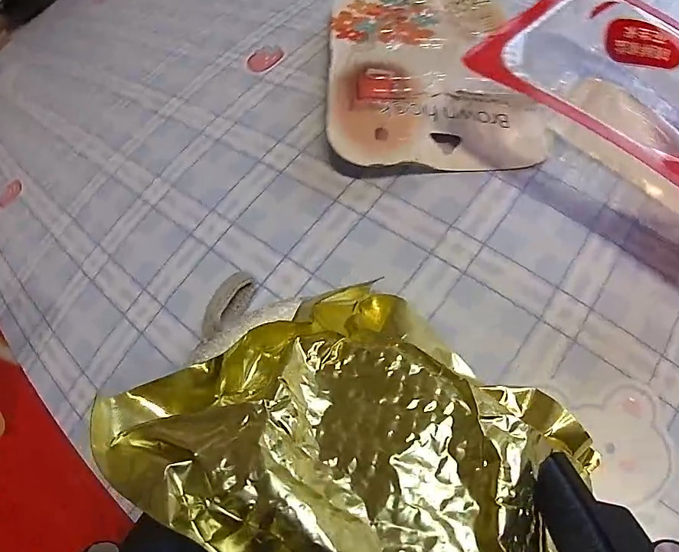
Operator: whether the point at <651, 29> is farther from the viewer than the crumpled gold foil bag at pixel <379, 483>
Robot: Yes.
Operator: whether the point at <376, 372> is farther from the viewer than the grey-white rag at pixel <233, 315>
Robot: No.
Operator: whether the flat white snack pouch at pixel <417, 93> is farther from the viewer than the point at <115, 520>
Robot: Yes.
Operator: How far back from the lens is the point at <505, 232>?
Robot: Roughly 19.2 centimetres.
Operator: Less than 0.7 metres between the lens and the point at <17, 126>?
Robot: Yes.
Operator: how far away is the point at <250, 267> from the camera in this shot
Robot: Roughly 20.9 centimetres.
